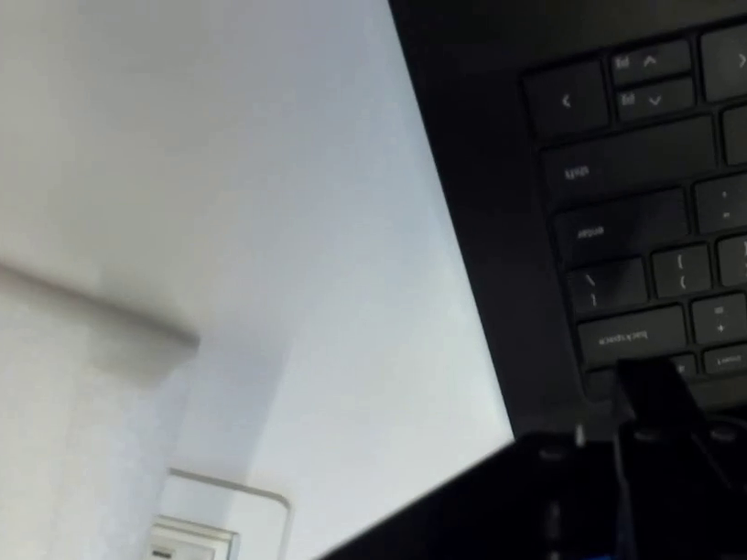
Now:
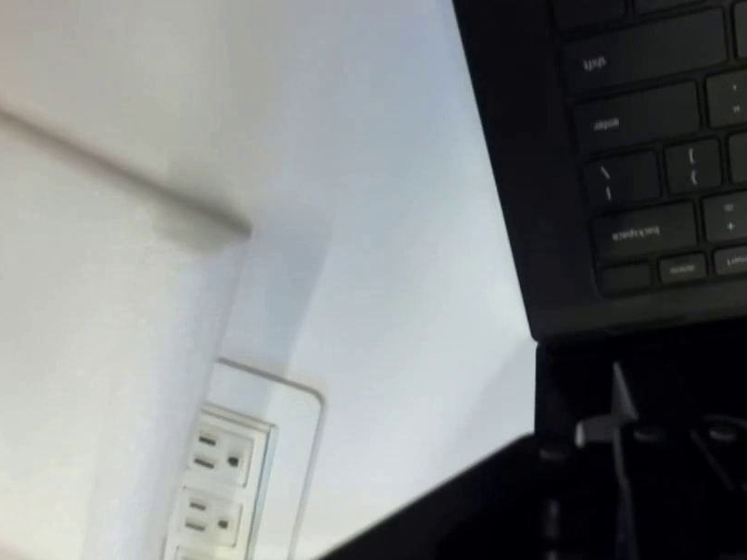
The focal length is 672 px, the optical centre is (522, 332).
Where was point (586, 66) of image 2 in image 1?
[567, 175]
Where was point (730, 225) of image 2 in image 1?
[720, 327]
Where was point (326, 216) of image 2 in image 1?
[285, 325]
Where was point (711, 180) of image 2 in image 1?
[700, 285]
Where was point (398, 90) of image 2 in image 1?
[361, 196]
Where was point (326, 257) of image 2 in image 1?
[286, 366]
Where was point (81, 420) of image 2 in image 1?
[15, 546]
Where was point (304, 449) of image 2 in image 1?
[270, 555]
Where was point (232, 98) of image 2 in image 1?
[172, 206]
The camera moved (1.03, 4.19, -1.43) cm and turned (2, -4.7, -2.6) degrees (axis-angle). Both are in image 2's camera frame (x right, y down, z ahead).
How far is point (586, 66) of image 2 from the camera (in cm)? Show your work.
In image 1: (567, 175)
Lens distortion: small
Without the rotation = (567, 175) rotated by (-2, 4.7, 2.6) degrees = (629, 202)
Shift in y = 202 - 66 = 136 px
Pixels from centre = 202 - 332 = -130 px
Depth = (focal length * move down - pixels from centre * move ahead) / shift = (672 * 4.19 - (-130) * (-1.43)) / 136 = (2815.68 - 185.9) / 136 = 2629.78 / 136 = 19.3 cm
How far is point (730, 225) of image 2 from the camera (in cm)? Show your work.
In image 1: (720, 327)
Lens distortion: small
Without the rotation = (720, 327) rotated by (-2, 4.7, 2.6) degrees = (781, 361)
Shift in y = 361 - 225 = 136 px
Pixels from centre = 361 - 332 = 29 px
Depth = (focal length * move down - pixels from centre * move ahead) / shift = (672 * 4.19 - 29 * (-1.43)) / 136 = (2815.68 - (-41.47)) / 136 = 2857.15 / 136 = 21.0 cm
